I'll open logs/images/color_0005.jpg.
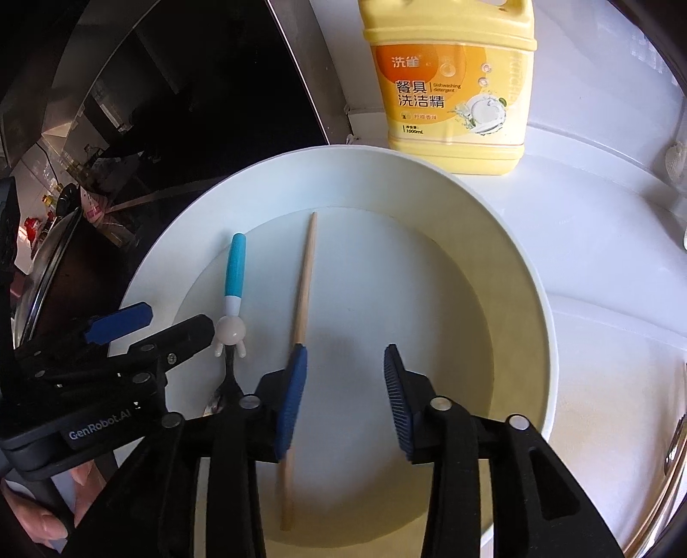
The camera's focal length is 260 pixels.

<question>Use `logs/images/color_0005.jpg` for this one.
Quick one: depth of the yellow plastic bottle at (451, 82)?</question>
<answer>141 mm</answer>
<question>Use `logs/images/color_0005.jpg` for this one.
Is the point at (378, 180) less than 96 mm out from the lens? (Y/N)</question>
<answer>N</answer>
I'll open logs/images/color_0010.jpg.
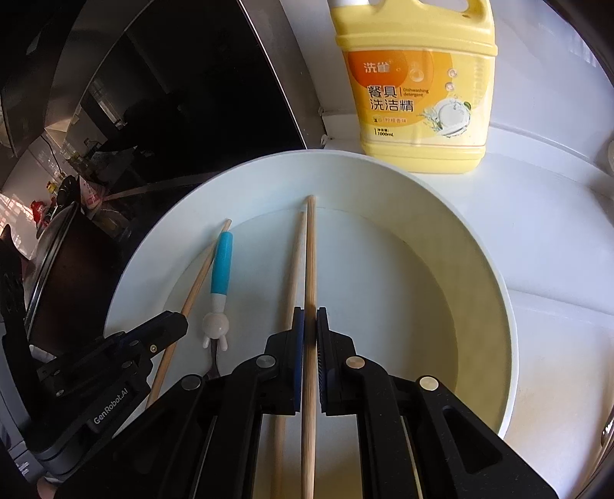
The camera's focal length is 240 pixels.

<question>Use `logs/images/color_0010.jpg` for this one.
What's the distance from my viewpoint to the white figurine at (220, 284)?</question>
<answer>181 mm</answer>
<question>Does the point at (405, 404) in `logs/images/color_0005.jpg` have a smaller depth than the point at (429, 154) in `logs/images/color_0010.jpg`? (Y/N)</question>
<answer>Y</answer>
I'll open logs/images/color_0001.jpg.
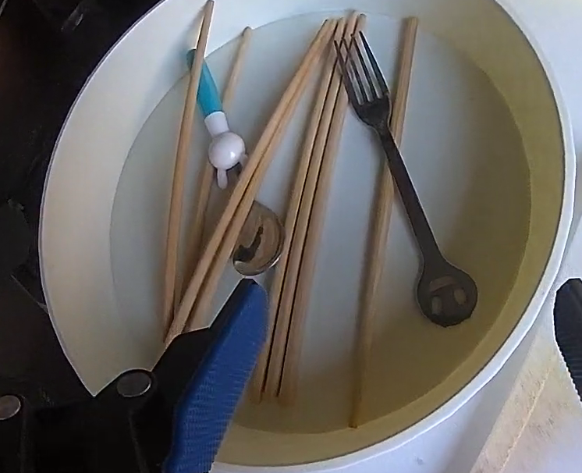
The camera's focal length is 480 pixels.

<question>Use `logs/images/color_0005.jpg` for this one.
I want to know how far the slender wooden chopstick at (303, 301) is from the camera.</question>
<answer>181 mm</answer>
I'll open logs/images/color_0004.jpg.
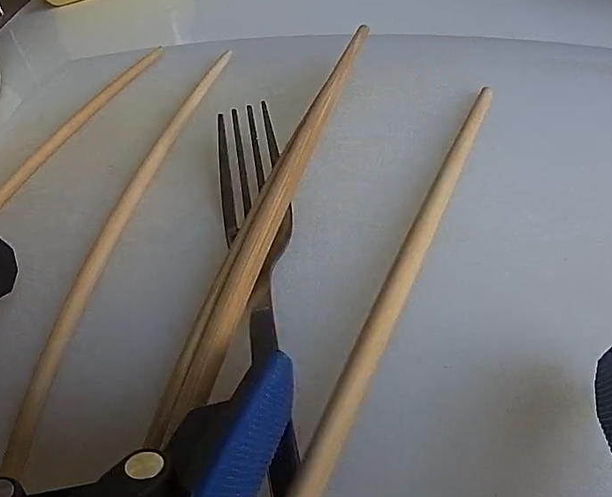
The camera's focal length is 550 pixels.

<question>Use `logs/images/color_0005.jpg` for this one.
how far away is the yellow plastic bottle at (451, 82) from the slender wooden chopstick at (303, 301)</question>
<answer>203 mm</answer>
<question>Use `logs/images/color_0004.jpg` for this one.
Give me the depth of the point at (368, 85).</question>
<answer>207 mm</answer>
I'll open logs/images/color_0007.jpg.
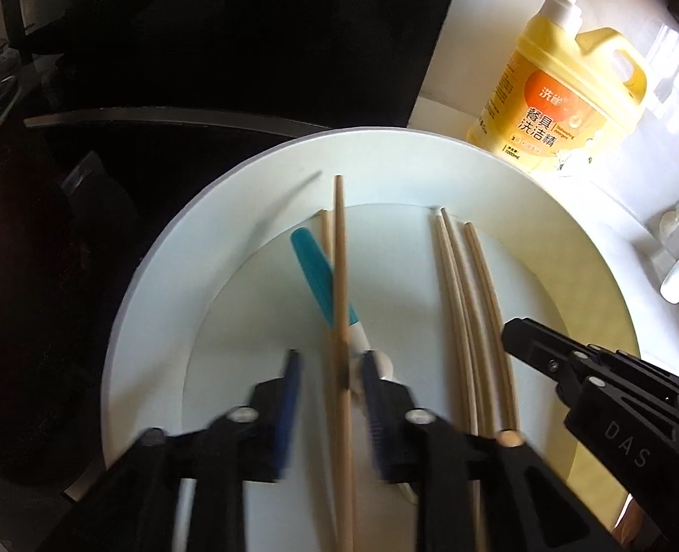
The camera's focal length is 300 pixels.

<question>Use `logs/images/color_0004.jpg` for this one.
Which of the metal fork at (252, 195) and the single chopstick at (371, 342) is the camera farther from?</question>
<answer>the metal fork</answer>
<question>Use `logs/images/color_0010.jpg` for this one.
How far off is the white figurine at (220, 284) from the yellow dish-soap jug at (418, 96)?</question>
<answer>226 mm</answer>
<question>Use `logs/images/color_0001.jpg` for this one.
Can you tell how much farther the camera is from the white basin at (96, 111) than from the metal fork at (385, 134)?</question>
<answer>39 mm</answer>
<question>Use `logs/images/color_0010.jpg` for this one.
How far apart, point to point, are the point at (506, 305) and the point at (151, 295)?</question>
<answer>272 mm</answer>
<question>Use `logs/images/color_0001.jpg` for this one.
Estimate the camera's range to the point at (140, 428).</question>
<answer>76 mm</answer>
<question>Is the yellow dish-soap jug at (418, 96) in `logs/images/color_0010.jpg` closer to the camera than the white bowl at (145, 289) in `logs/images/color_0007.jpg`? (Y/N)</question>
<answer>N</answer>
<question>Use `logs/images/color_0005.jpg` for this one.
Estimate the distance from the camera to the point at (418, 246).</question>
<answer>179 mm</answer>
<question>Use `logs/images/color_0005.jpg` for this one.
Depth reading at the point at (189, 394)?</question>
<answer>172 mm</answer>
